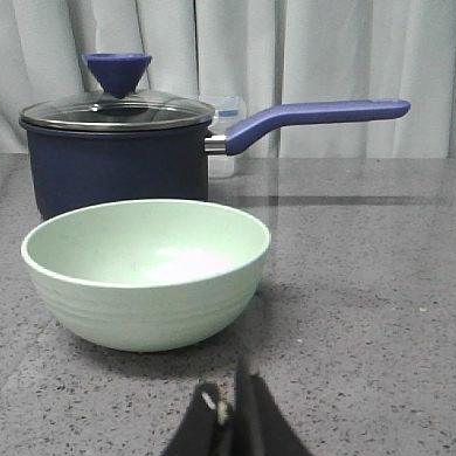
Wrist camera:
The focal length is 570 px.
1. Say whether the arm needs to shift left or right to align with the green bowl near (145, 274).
In this image, the green bowl near (145, 274) sits on the gripper's left.
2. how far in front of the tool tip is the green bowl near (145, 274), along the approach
Moving straight along its axis, the tool tip reaches the level of the green bowl near (145, 274) after 253 millimetres.
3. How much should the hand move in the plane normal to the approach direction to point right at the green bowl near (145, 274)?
The alignment correction needed for the green bowl near (145, 274) in the tool frame is 54 millimetres to the left and 66 millimetres down.
